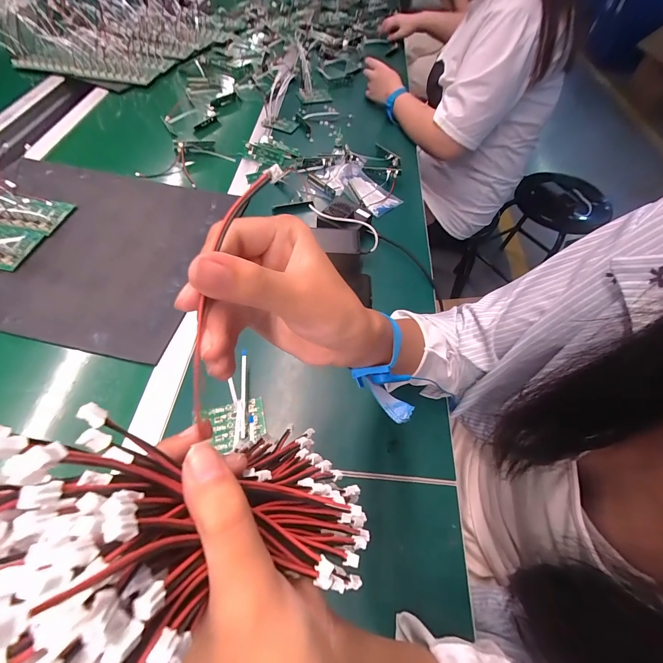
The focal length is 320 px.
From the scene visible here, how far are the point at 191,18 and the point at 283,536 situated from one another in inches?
50.29

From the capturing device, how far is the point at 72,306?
1.483 feet

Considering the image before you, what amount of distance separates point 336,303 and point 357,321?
0.016 m

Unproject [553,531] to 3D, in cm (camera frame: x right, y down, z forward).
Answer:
(17.6, 15.8, 25.0)

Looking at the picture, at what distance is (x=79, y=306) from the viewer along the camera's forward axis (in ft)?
1.479

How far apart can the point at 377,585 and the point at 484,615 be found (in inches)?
4.64

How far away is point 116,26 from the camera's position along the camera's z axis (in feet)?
2.775

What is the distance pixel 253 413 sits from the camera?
0.386 metres

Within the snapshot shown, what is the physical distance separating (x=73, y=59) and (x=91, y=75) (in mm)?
42

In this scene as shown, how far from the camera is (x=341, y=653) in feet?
0.439

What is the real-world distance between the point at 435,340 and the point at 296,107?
0.773 meters

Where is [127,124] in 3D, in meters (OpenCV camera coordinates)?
(-0.608, -0.617, 0.943)

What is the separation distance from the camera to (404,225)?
0.600 metres

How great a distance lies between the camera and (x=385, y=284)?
0.551 meters

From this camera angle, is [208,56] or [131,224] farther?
[208,56]

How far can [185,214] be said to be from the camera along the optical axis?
22.36 inches

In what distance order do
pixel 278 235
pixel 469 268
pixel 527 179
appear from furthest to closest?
pixel 469 268 → pixel 527 179 → pixel 278 235

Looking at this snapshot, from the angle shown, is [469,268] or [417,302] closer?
[417,302]

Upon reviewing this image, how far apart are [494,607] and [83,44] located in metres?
1.309

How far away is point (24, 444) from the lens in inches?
3.26

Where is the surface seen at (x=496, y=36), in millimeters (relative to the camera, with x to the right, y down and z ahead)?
(303, -542, 582)

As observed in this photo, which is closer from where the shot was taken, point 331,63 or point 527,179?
point 331,63

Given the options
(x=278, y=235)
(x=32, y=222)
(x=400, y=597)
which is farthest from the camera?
(x=32, y=222)
